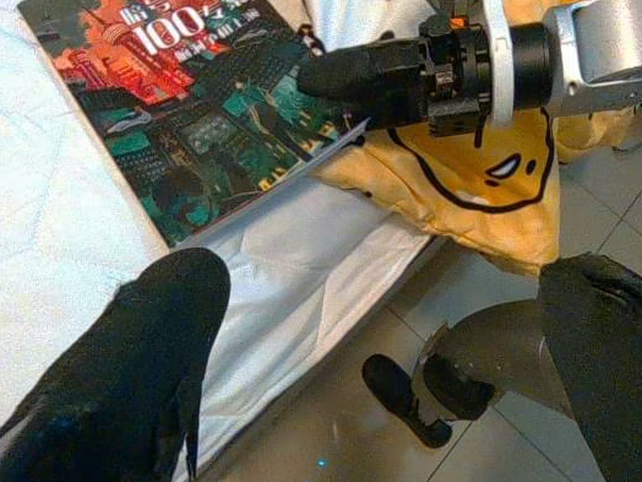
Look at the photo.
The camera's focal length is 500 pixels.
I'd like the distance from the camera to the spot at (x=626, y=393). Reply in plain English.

The spot at (x=626, y=393) lies at roughly 0.073 metres from the camera.

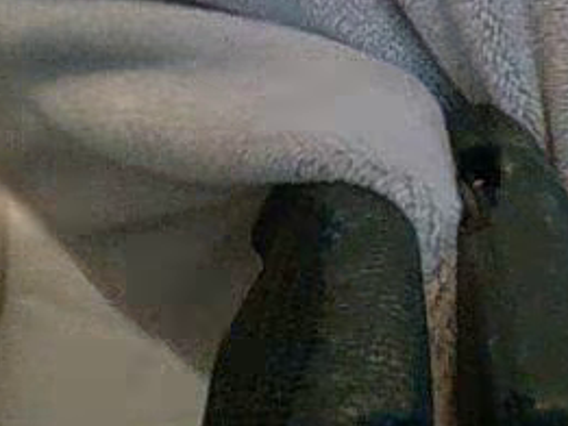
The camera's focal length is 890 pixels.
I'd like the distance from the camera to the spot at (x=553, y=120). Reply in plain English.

The spot at (x=553, y=120) lies at roughly 0.097 metres from the camera.

